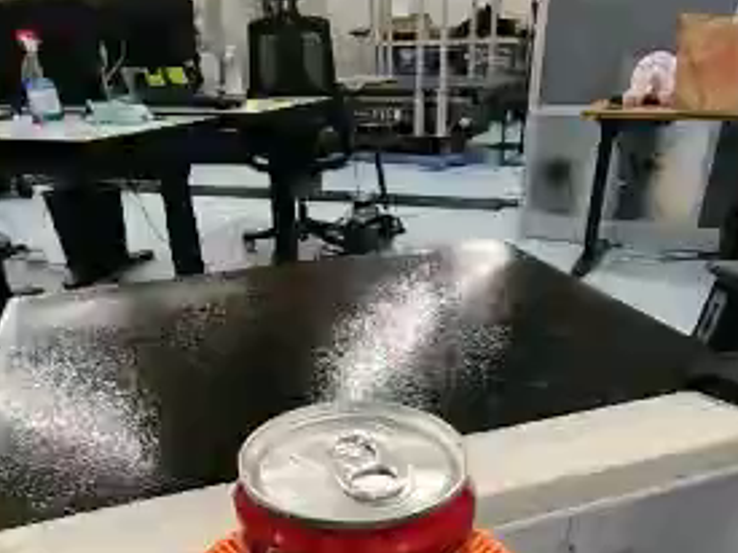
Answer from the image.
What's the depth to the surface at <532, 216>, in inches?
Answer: 149.4 inches.
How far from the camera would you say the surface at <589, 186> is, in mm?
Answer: 3624 millimetres.
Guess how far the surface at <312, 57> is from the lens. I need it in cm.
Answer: 272.9 centimetres.
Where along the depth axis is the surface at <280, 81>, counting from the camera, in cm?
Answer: 271.7 centimetres.
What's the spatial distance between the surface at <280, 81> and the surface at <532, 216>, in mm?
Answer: 1707 millimetres.
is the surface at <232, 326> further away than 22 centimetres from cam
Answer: Yep.
